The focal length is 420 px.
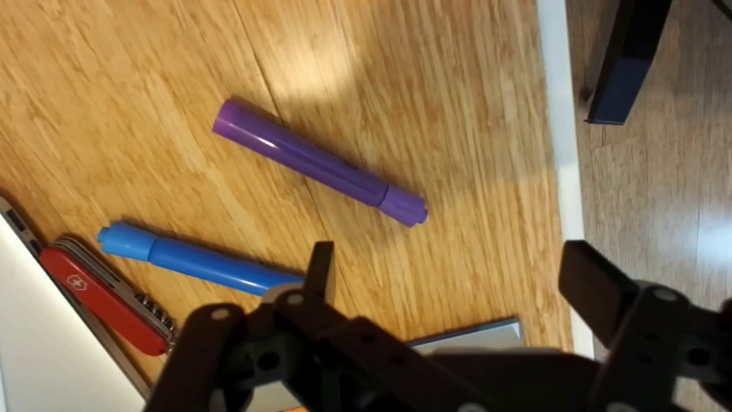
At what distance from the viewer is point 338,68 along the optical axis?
218mm

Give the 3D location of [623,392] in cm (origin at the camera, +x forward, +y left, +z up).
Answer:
(7.3, -4.4, -3.2)

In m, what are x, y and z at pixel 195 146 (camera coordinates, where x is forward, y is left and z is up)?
(0.230, 0.095, 0.034)

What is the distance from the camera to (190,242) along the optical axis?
0.252m

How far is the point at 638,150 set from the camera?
105.5 cm

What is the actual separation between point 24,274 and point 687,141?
4.282ft

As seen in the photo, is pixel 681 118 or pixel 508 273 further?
pixel 681 118

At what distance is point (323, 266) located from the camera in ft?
0.444

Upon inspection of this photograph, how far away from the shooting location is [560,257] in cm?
27.2

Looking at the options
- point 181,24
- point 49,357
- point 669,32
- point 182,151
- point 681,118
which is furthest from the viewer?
point 681,118

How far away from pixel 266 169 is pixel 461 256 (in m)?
0.132

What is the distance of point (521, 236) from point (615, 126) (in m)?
0.938

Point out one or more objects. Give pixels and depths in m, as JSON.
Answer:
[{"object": "red pocket knife", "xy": [106, 297], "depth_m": 0.239}, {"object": "blue marker", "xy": [201, 262], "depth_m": 0.242}, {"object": "laptop", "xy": [51, 337], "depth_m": 0.250}, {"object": "purple marker", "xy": [309, 157], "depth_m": 0.221}]

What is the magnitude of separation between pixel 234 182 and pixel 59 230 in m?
0.105

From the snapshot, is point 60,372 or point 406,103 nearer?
point 406,103

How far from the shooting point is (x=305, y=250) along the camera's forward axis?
0.259 metres

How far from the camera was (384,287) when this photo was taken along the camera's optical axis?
27.3cm

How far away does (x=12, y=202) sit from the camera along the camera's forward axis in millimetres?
233
